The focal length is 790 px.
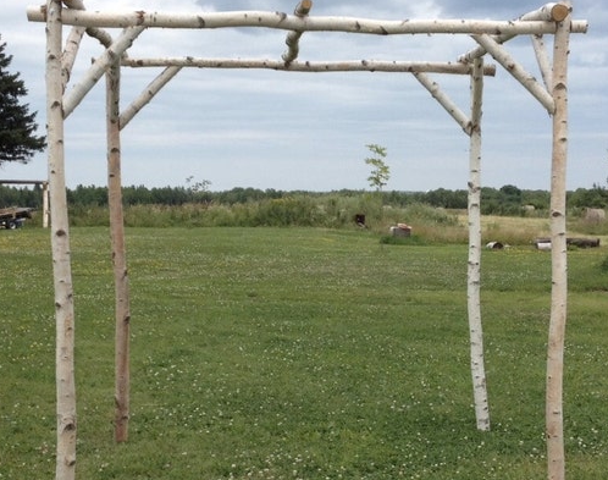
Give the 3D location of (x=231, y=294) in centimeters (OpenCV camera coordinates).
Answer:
(-156, 118, 1682)

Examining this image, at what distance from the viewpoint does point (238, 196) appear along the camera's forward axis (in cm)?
6251

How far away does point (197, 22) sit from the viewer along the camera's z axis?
5.55 m

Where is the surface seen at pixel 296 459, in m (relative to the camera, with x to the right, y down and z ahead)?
(-0.07, 1.94, 6.90)

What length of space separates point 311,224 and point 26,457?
1500 inches

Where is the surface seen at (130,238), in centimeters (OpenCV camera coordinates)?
(-744, -4, 3362)

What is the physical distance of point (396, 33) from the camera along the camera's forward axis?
5918mm

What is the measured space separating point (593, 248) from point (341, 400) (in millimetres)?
27565

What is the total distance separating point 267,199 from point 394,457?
1621 inches

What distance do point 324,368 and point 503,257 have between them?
18.1 m

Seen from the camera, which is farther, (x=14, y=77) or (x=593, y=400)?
(x=14, y=77)

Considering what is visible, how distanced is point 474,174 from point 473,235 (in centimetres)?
60

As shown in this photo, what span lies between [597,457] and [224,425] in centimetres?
355

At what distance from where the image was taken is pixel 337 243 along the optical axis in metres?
32.2

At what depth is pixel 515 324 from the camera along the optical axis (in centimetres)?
1385

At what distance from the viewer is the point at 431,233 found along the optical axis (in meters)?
35.8

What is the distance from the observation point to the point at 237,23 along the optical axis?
5.58 meters

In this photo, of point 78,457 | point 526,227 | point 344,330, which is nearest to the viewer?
point 78,457

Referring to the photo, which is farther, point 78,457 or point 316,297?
point 316,297

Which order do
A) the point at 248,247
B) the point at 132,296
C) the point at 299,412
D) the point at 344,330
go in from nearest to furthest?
1. the point at 299,412
2. the point at 344,330
3. the point at 132,296
4. the point at 248,247

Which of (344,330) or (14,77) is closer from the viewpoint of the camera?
(344,330)

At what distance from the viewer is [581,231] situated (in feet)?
155

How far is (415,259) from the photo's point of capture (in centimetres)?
2564
